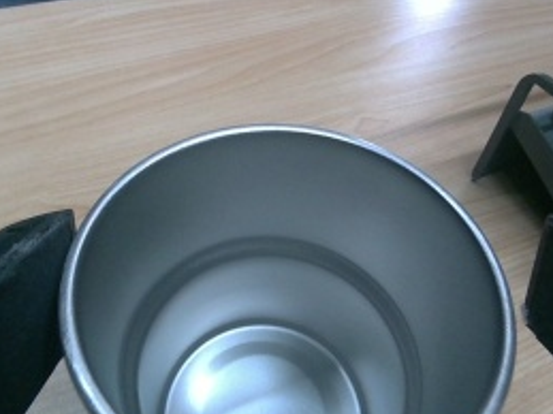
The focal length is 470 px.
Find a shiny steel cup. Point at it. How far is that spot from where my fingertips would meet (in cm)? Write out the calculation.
Where the fingertips would meet: at (300, 246), depth: about 11.4 cm
Shiny steel cup: at (289, 312), depth: about 12.0 cm
Ahead = object depth - fingertip depth = 12.0 - 11.4 = 0.6 cm
Right of the fingertips: about -0.2 cm
Down from the fingertips: about 1.8 cm
Total distance = sqrt(ahead^2 + right^2 + down^2) = sqrt(0.6^2 + (-0.2)^2 + 1.8^2) = 1.9 cm
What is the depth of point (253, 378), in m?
0.118
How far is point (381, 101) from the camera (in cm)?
25.8
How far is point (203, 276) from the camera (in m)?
0.123
